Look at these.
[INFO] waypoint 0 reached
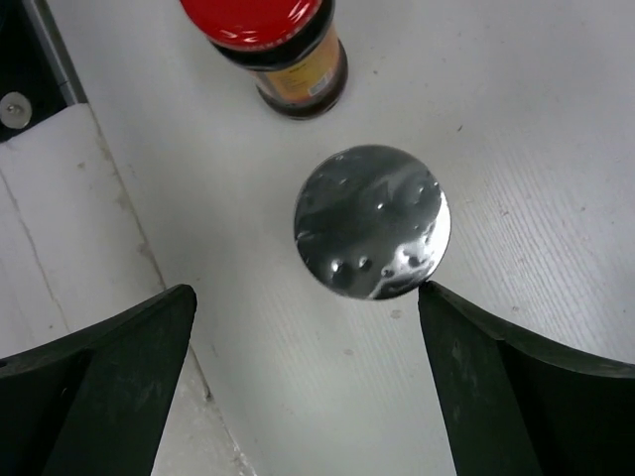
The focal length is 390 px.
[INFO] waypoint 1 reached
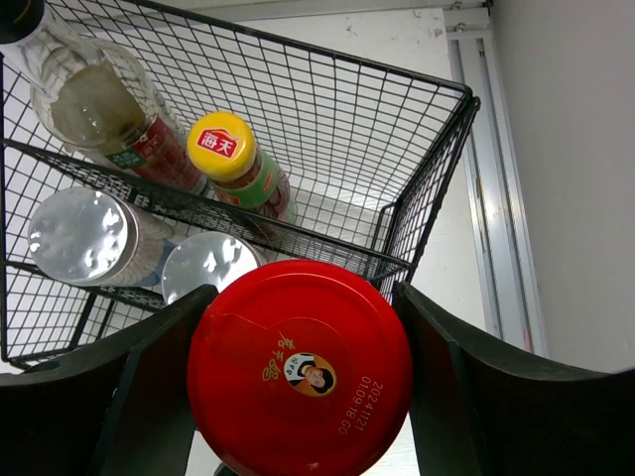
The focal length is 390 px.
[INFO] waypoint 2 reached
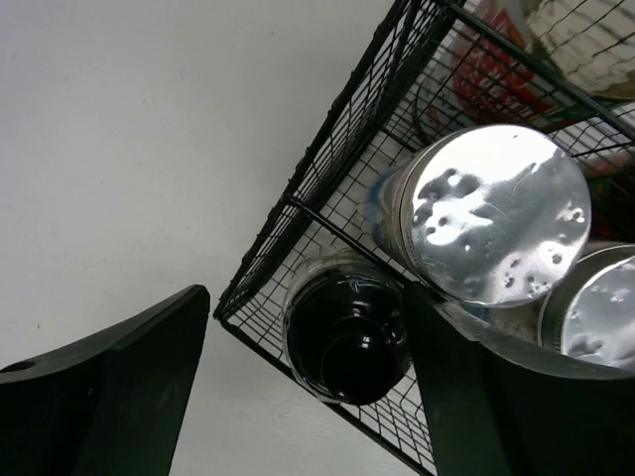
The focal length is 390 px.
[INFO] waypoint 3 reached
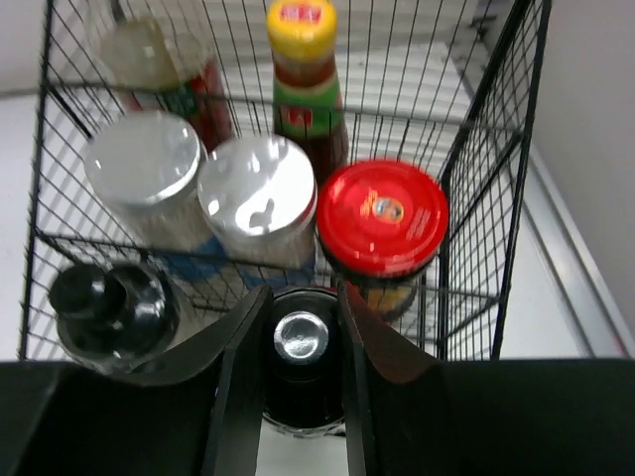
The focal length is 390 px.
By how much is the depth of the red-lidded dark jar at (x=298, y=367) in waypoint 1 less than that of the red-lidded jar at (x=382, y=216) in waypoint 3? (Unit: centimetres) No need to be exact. 8 cm.
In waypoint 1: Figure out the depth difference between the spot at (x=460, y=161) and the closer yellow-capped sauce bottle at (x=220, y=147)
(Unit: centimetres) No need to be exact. 24 cm.
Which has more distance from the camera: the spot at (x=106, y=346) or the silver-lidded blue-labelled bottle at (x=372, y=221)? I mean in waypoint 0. The silver-lidded blue-labelled bottle at (x=372, y=221).
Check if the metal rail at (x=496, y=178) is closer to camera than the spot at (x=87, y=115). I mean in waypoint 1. No.
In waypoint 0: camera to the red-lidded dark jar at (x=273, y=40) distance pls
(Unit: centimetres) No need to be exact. 16 cm.
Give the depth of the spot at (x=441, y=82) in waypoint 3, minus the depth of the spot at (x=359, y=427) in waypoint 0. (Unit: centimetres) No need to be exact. 17 cm.
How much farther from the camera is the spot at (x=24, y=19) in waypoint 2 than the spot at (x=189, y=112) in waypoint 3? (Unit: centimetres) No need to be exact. 9 cm.
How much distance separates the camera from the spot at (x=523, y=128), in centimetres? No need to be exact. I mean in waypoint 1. 44 cm.
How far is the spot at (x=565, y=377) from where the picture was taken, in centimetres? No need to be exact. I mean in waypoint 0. 6 cm.
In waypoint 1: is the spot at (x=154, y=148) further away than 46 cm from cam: No.
